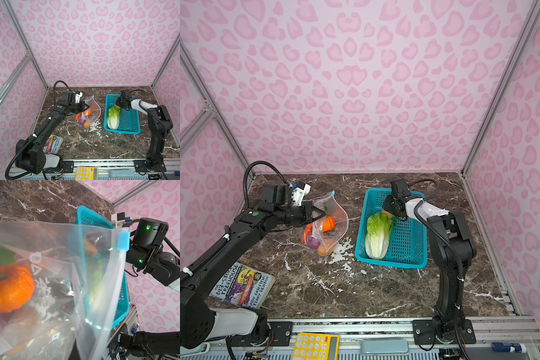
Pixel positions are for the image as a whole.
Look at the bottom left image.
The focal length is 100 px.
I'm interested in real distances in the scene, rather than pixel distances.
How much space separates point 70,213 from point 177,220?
59.4 centimetres

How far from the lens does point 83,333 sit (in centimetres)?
7.6

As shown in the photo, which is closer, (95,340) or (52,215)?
(95,340)

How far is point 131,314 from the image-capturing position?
71.5 centimetres

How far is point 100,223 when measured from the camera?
1.239 feet

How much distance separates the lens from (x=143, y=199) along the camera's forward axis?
0.662m

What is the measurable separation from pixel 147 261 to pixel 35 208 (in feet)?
1.154

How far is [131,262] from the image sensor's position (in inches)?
12.36

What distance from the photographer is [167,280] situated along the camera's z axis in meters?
0.271

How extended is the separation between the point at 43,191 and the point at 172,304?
2.845 feet

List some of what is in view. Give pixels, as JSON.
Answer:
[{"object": "zipper", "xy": [114, 286]}, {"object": "small orange pumpkin", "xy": [13, 289]}]

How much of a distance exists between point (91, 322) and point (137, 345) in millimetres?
461

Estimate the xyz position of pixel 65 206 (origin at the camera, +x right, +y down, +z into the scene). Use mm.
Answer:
(-94, -228, 383)

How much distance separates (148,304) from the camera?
2.436ft

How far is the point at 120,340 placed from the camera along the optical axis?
1.687 feet

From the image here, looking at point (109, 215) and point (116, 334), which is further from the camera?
point (109, 215)

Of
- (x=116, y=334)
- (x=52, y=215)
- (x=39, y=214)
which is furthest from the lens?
(x=116, y=334)

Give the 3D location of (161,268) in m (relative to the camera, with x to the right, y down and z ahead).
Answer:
(0.175, -0.004, 0.259)
